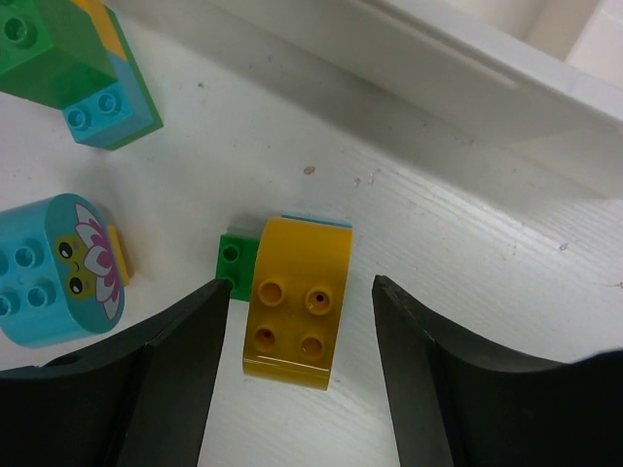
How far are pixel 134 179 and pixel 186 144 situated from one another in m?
0.03

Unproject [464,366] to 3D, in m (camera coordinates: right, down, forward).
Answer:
(0.026, 0.022, 0.065)

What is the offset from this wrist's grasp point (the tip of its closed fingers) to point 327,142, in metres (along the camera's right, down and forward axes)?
(0.012, -0.066, 0.043)

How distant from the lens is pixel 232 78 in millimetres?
193

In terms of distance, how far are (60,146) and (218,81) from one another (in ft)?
0.30

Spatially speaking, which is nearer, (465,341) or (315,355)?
(465,341)

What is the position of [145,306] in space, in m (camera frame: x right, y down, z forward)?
(-0.091, 0.038, 0.208)

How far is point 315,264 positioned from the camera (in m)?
0.14

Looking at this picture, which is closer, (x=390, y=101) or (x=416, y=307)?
(x=416, y=307)

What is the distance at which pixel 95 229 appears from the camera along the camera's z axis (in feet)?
0.58

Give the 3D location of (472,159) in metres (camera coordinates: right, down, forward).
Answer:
(0.078, -0.038, 0.187)

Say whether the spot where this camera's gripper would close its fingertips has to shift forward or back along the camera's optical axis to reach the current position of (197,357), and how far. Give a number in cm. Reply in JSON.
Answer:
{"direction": "back", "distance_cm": 3.9}

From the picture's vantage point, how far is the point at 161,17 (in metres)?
0.19

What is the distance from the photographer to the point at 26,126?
8.03 inches

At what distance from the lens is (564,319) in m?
0.19

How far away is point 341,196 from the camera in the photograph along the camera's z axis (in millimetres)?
194

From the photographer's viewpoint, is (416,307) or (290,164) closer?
(416,307)

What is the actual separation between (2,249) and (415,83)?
6.88 inches

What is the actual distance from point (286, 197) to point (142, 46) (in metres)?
0.11

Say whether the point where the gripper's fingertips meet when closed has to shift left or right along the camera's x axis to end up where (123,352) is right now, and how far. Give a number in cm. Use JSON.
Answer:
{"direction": "left", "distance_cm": 3.4}

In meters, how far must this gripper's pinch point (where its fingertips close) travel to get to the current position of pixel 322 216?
0.06

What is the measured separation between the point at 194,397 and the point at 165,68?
0.16 metres

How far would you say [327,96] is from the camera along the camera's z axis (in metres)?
0.19

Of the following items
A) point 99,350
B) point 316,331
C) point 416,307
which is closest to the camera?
point 99,350

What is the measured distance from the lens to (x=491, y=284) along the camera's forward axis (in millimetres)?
192

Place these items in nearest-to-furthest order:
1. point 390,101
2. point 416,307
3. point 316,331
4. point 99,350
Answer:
point 99,350, point 416,307, point 316,331, point 390,101
